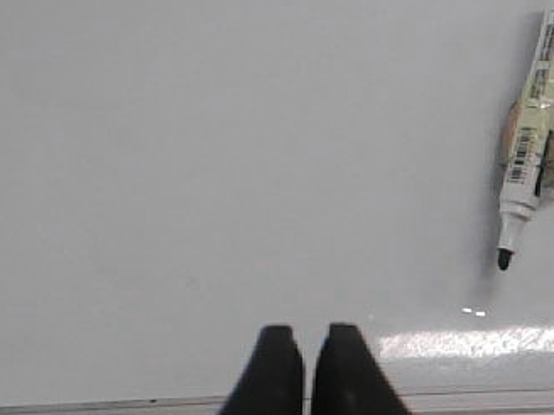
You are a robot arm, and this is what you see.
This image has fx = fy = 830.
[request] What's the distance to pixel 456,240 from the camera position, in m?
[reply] 0.344m
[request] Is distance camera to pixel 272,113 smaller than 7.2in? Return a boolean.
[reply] false
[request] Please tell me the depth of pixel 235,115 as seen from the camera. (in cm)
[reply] 36.1cm
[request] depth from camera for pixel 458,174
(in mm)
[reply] 350mm
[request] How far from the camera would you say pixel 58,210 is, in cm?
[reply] 35.5cm
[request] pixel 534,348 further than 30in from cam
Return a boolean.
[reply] false
